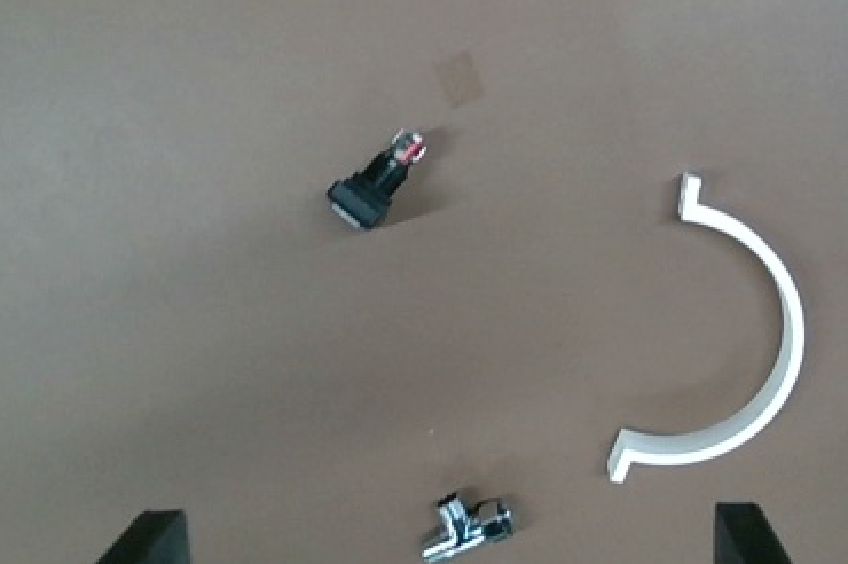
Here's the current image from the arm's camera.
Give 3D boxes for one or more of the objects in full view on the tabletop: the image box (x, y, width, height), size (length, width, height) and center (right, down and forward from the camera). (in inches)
1. silver metal connector: [422, 493, 94, 71], [2.5, 1.4, 0.6], [1.0, 5.9, 22.9] in

